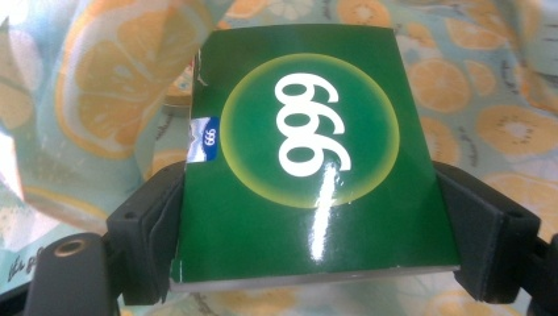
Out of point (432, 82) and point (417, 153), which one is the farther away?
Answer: point (432, 82)
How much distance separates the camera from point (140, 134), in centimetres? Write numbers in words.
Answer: eight centimetres
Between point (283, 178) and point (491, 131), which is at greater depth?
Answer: point (491, 131)
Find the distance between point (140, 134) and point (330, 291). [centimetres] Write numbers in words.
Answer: twelve centimetres
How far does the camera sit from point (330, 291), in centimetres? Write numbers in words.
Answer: fifteen centimetres
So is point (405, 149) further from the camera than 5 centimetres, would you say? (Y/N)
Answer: Y
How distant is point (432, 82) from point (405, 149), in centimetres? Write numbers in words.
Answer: seventeen centimetres
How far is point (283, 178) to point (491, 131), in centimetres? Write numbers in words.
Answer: twenty centimetres
